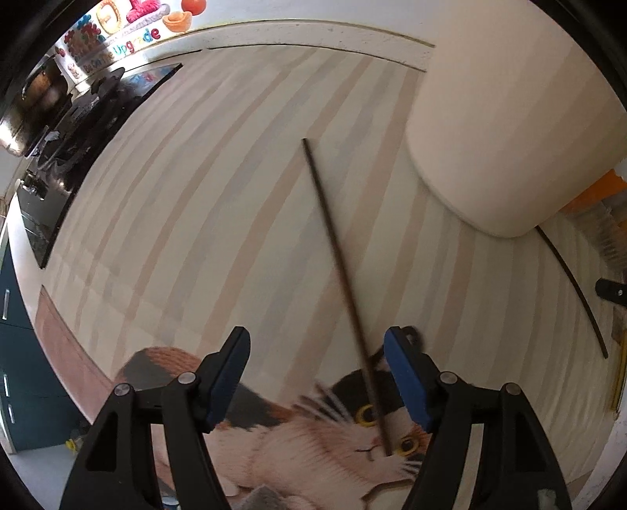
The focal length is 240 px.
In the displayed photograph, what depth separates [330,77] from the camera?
8.32 inches

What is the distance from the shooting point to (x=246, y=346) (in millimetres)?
103

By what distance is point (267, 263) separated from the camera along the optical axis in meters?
0.159

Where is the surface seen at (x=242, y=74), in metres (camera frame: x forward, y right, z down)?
(0.222, -0.092, -0.241)

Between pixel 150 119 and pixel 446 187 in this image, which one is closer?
pixel 446 187

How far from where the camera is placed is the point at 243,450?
0.406 ft

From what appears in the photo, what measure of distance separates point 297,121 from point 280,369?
0.667ft

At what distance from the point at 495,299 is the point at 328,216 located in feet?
0.470

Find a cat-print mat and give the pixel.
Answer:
(314, 443)

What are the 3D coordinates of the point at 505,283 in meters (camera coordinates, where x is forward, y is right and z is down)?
(0.148, 0.151, 0.014)

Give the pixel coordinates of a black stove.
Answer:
[59,156]

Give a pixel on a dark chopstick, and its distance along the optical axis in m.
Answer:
[333,243], 0.162 m

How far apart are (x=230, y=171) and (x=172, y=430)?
0.185m

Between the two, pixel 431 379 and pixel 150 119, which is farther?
pixel 150 119

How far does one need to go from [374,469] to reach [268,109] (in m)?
0.316

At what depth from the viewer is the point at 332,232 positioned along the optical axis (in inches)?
6.43

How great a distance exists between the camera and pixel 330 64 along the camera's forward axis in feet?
0.720

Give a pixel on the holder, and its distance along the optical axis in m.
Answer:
(490,137), 0.091 m

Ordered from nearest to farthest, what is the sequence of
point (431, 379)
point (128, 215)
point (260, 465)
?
point (431, 379)
point (260, 465)
point (128, 215)

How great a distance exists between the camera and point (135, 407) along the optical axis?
5.4 centimetres

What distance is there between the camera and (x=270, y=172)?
7.01 inches
